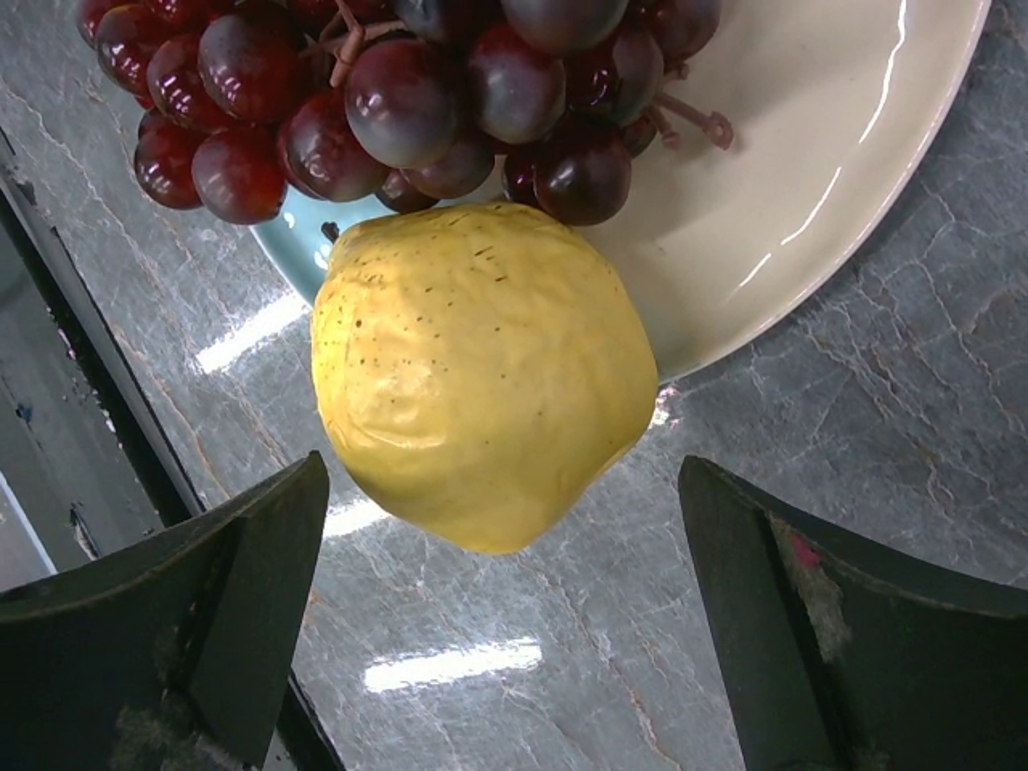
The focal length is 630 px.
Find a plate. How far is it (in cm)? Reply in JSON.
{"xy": [837, 89], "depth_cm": 13.2}
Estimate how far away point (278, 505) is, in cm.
11.9
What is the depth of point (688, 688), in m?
0.202
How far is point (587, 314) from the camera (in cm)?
11.7
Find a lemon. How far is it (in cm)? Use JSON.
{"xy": [487, 370], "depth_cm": 10.9}
